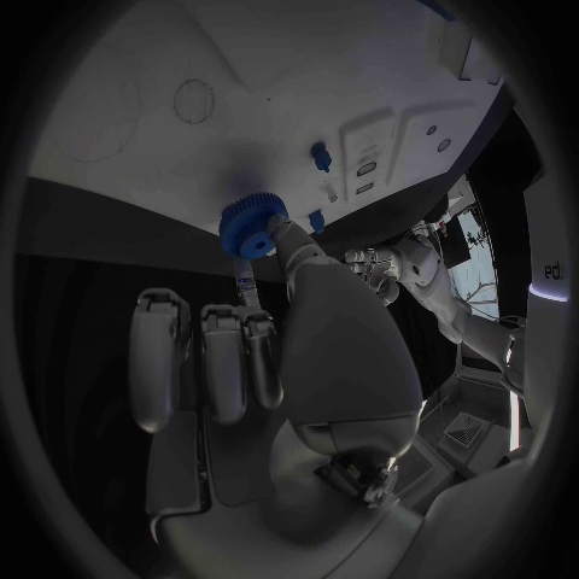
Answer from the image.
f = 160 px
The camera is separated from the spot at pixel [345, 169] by 6.3 in.
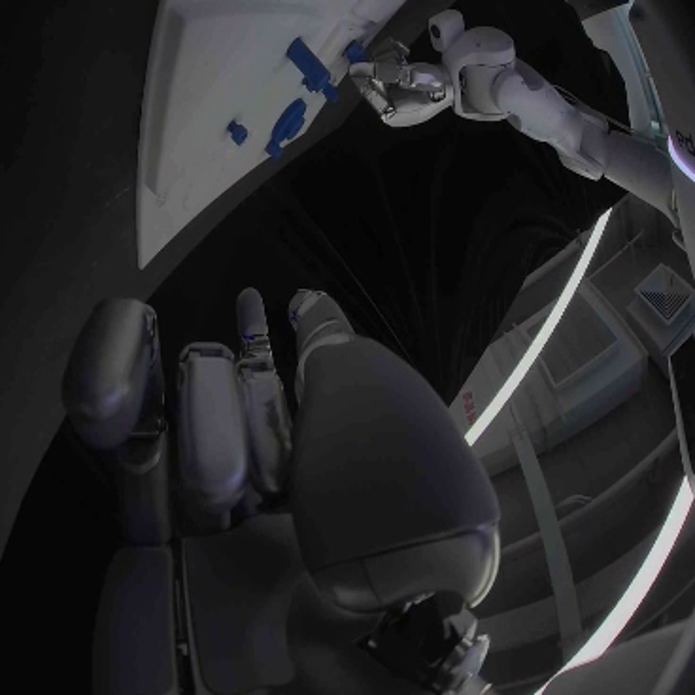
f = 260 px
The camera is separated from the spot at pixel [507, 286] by 49.7 in.
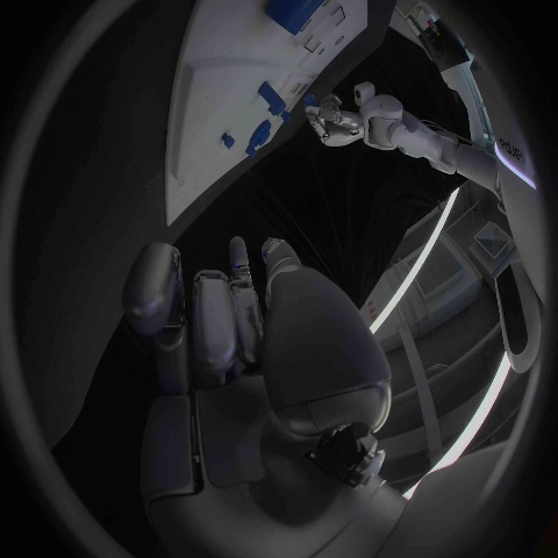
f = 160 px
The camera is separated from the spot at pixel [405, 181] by 34.7 in.
